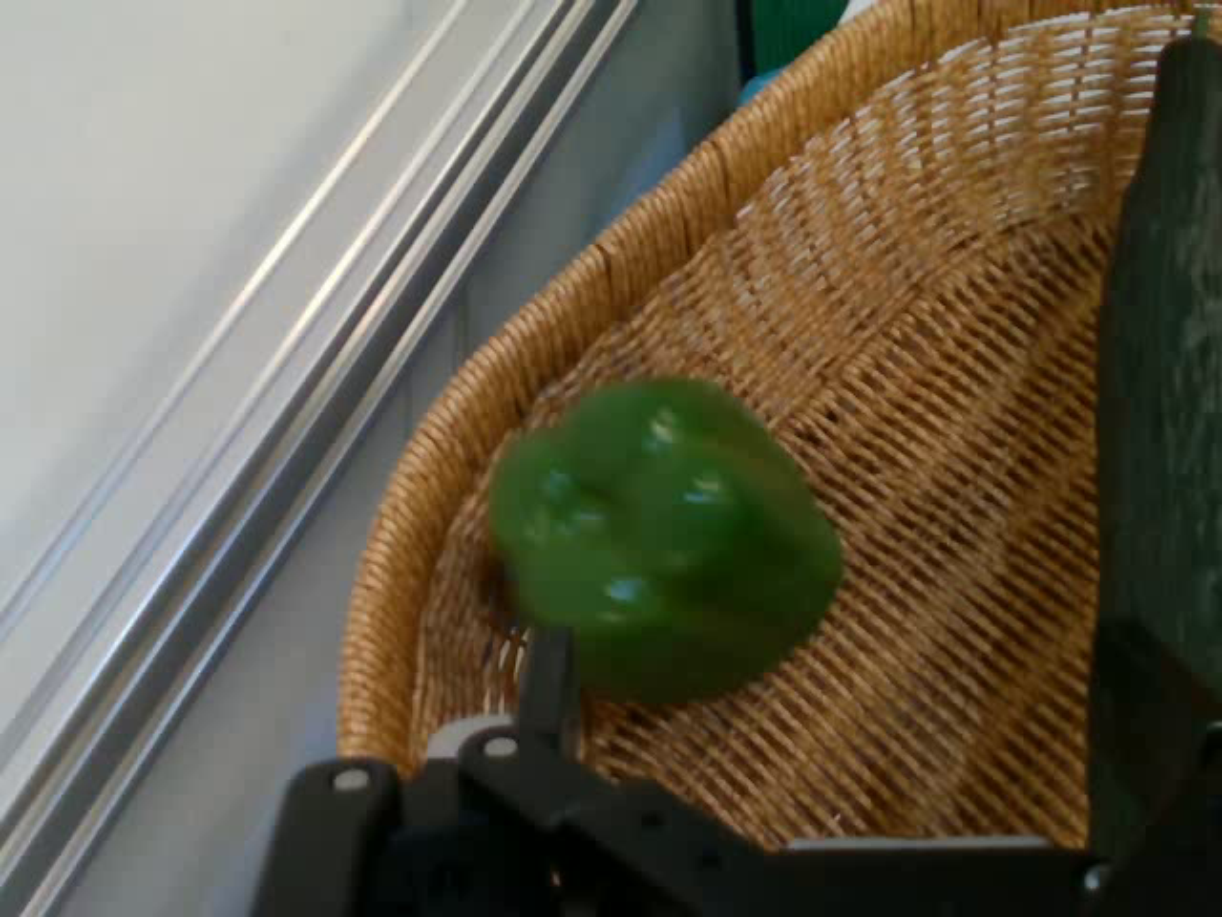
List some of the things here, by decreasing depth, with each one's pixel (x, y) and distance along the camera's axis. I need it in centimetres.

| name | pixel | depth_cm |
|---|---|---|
| brown wicker basket | [896, 253] | 35.8 |
| green bell pepper | [682, 551] | 25.6 |

